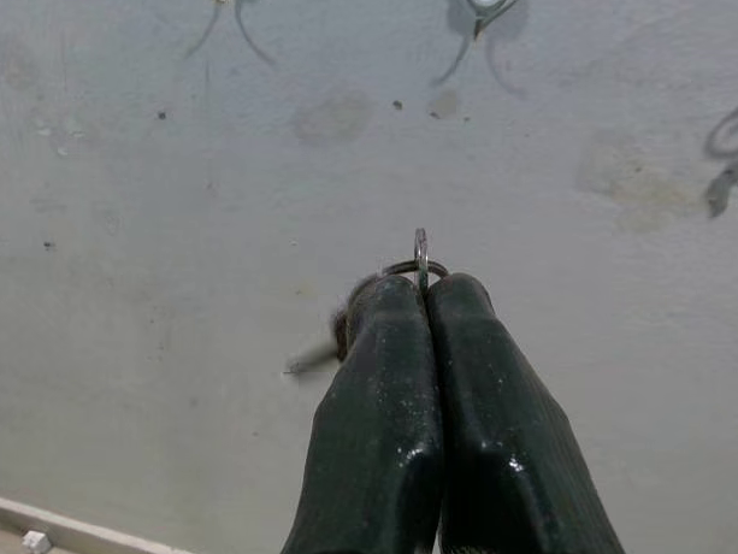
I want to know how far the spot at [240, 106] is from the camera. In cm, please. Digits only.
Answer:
45.8
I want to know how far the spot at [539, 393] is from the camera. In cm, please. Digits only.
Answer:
6.5
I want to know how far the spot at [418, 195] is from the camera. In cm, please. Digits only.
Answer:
44.9
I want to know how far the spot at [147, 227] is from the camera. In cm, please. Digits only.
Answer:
54.5
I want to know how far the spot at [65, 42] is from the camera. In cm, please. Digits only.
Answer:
47.6
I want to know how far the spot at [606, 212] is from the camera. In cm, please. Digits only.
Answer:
41.4
